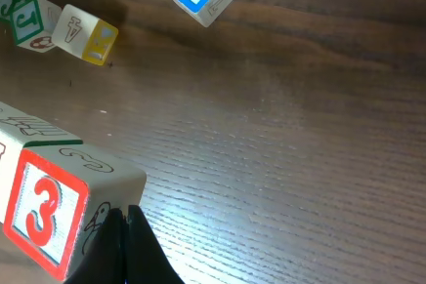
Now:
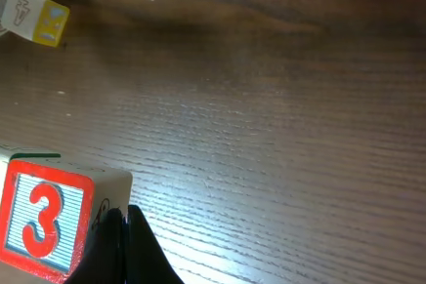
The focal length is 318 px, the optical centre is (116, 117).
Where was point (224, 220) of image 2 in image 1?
[268, 259]
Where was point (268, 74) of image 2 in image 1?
[326, 110]
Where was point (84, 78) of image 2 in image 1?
[128, 99]
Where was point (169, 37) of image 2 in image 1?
[221, 64]
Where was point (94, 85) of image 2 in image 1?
[138, 107]
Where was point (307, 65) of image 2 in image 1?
[370, 104]
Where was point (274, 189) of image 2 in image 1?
[326, 232]
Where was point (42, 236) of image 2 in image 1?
moved
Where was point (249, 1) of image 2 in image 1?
[309, 34]
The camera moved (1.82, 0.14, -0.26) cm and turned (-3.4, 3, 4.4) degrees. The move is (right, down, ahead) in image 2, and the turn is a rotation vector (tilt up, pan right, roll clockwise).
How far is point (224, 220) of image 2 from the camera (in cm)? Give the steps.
Same point in image 1: (268, 259)
Lens distortion: small
Corrected for the turn = (268, 259) rotated by (3.4, -3, -4.4) degrees = (254, 223)
Shift in x = 254 − 224 = 30 px
Pixels from centre = 254 − 116 = 138 px
Depth = (focal length × move right − pixels from centre × move ahead) / shift = (318 × 1.82 − 138 × (-0.26)) / 30 = (578.76 − (-35.88)) / 30 = 614.64 / 30 = 20.5 cm
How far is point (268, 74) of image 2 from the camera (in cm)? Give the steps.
Same point in image 1: (326, 110)
Lens distortion: small
Corrected for the turn = (326, 110) rotated by (3.4, -3, -4.4) degrees = (302, 77)
Shift in x = 302 − 268 = 34 px
Pixels from centre = 302 − 116 = 186 px
Depth = (focal length × move right − pixels from centre × move ahead) / shift = (318 × 1.82 − 186 × (-0.26)) / 34 = (578.76 − (-48.36)) / 34 = 627.12 / 34 = 18.4 cm
